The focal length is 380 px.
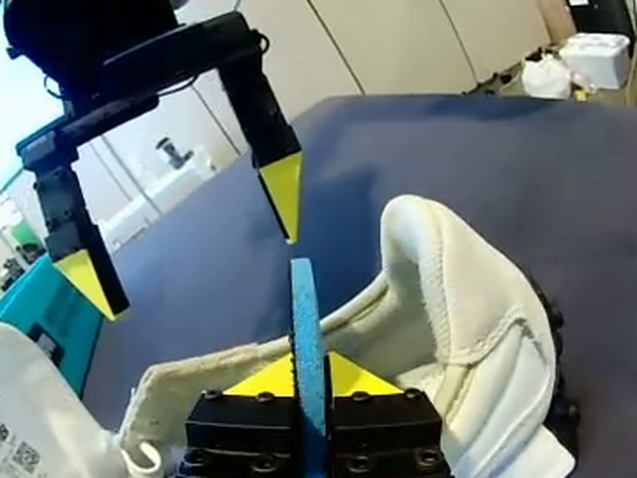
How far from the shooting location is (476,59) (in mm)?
2155

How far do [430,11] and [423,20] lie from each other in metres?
0.09

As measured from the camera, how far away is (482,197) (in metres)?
0.28

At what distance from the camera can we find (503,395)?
0.294 feet

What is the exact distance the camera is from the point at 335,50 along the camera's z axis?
1.94 meters

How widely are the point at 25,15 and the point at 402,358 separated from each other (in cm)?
19.4

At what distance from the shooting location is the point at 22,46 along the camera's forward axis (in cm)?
9.7

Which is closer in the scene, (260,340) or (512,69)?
(260,340)

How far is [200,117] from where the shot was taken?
1974 millimetres

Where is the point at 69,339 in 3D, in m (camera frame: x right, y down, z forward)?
(-0.339, 0.144, 0.419)

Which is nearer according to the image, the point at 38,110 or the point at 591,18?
the point at 591,18

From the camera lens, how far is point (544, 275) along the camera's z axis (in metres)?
0.19

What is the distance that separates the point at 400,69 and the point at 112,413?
2.25 m

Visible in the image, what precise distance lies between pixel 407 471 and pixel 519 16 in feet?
9.70

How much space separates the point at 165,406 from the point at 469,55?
261.2 centimetres

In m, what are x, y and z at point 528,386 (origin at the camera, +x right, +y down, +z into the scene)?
(0.062, 0.045, 0.092)

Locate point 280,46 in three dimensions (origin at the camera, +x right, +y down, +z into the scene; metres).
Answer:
(-0.210, -1.057, 1.868)

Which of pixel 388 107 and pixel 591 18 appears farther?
pixel 591 18

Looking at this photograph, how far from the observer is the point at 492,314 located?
88mm

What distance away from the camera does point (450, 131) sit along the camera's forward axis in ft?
1.32

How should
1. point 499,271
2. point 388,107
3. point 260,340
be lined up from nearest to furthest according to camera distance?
point 499,271
point 260,340
point 388,107

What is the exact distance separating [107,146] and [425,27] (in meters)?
2.11

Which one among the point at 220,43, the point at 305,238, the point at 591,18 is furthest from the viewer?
the point at 591,18
